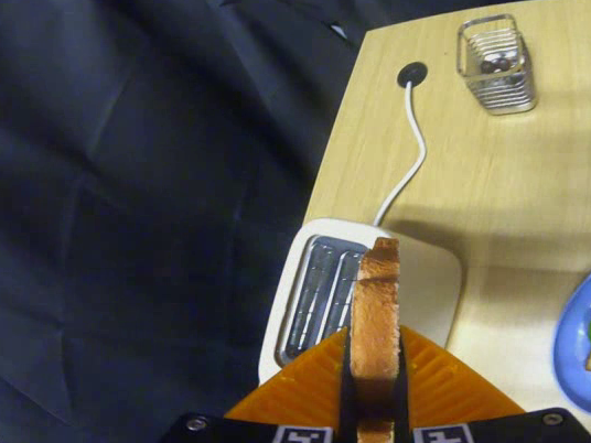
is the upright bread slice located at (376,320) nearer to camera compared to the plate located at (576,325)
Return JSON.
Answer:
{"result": true}
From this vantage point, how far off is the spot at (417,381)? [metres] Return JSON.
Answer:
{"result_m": 0.10}
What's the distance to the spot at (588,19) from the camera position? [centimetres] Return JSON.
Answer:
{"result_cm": 30}
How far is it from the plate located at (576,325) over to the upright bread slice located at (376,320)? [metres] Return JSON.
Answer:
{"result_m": 0.28}
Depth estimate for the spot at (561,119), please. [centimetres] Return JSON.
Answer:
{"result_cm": 32}
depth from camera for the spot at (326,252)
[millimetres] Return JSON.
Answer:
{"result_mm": 333}
